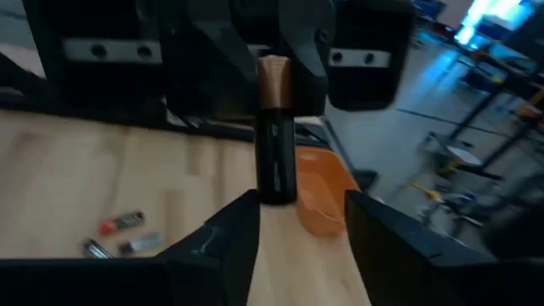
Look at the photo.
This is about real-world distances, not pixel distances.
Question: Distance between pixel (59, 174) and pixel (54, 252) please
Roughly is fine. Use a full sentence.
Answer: Pixel (59, 174) and pixel (54, 252) are 11 centimeters apart.

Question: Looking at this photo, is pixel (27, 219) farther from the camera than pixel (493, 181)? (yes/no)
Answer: No

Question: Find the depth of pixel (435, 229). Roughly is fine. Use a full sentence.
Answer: The depth of pixel (435, 229) is 187 centimeters.

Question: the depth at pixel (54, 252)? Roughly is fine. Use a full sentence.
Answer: The z-distance from the camera to pixel (54, 252) is 30 centimeters.

